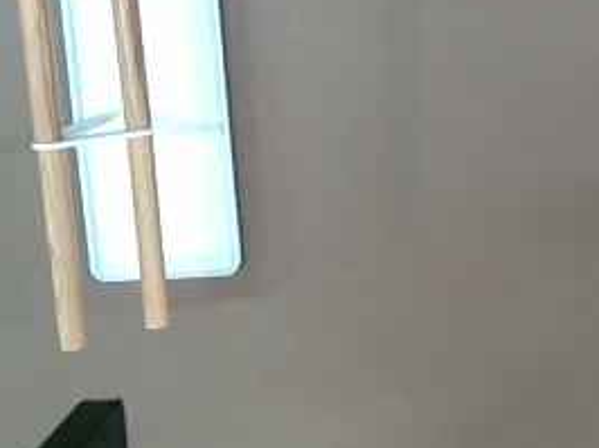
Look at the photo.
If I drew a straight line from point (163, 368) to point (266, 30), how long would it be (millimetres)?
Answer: Between point (163, 368) and point (266, 30), the distance is 259 mm.
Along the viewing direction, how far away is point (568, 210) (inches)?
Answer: The camera is separated from point (568, 210) by 23.8 in.
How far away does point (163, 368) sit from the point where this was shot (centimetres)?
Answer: From the viewpoint of this photo, point (163, 368) is 67.6 cm away.
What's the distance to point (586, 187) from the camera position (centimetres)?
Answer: Point (586, 187) lies at roughly 59.9 cm from the camera.
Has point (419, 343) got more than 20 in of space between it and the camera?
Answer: yep
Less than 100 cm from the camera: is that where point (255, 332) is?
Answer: yep
